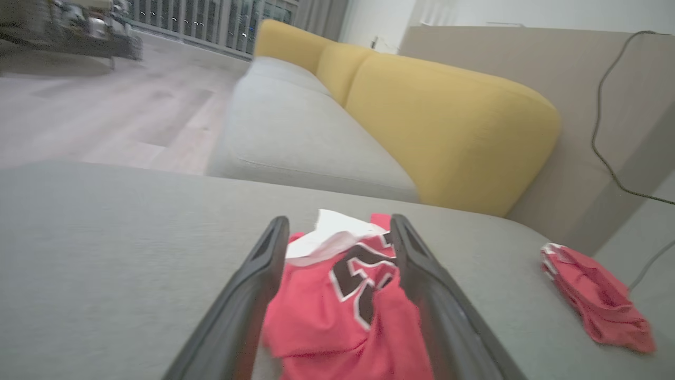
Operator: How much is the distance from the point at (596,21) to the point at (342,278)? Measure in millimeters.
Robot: 1379 mm
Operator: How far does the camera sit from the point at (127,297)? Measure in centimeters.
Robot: 19.9 cm
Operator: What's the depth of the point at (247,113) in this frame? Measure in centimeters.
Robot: 76.7 cm
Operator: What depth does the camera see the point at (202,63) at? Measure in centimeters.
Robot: 283.1 cm
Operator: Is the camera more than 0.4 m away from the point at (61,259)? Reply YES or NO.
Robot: NO
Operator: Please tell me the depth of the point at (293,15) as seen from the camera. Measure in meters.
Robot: 3.148 m
